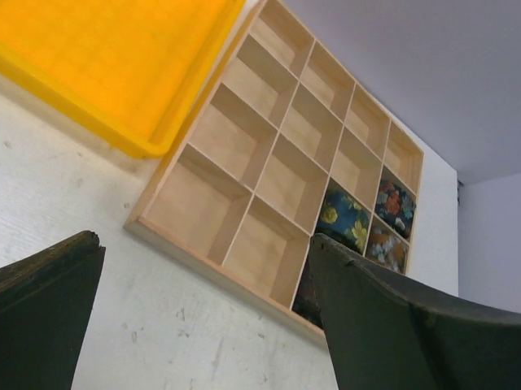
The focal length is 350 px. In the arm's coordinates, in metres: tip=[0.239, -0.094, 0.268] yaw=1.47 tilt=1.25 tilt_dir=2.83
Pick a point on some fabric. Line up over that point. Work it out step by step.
Fabric: at (343, 218)
Going straight down, the gripper lands at: (78, 278)
Offset right in the picture: about 0.334 m
Offset up in the picture: about 0.096 m
Picture right, in the arm's axes = (cos(yaw), sin(yaw)) = (cos(1.47), sin(1.47)) = (0.101, 0.995)
Picture up, in the arm's axes = (-sin(yaw), cos(yaw)) = (-0.995, 0.101)
Move = offset right * picture right + offset up * picture up = 0.334 * (0.101, 0.995) + 0.096 * (-0.995, 0.101) = (-0.062, 0.342) m
Goal = tip + move = (0.239, -0.094) + (-0.062, 0.342) = (0.177, 0.248) m
Distance to move = sqrt((-0.062)^2 + 0.342^2) = 0.348 m
Lined up already (within 0.02 m)? 0.348 >= 0.02, so no
